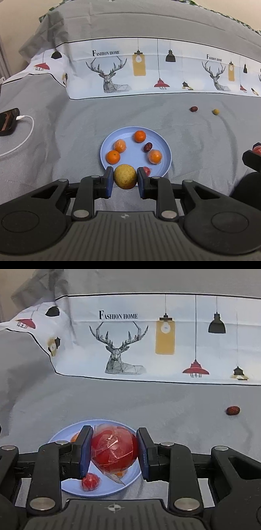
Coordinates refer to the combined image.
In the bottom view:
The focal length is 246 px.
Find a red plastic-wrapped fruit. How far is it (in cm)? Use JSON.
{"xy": [114, 449], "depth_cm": 12.1}
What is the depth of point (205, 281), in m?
0.702
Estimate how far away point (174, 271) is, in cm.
71.8
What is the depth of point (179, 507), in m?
0.056
